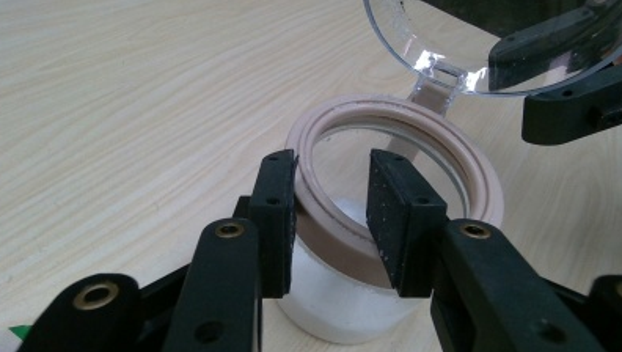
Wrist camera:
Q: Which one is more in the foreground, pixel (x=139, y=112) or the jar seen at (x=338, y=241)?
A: the jar seen at (x=338, y=241)
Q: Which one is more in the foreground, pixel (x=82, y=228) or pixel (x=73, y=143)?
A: pixel (x=82, y=228)
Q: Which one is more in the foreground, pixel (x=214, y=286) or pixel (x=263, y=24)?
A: pixel (x=214, y=286)
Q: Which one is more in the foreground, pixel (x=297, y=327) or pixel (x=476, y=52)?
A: pixel (x=476, y=52)
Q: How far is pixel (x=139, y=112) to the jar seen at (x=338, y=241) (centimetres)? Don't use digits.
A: twenty-one centimetres
